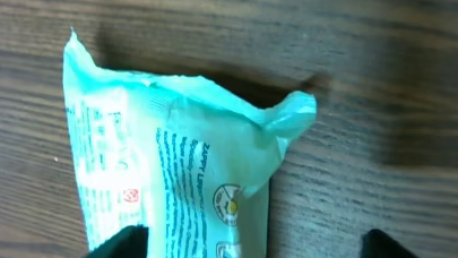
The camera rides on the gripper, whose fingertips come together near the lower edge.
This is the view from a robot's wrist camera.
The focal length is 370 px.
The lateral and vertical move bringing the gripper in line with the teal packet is 2.1 cm to the left and 1.9 cm up.
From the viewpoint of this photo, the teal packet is 10.3 cm away.
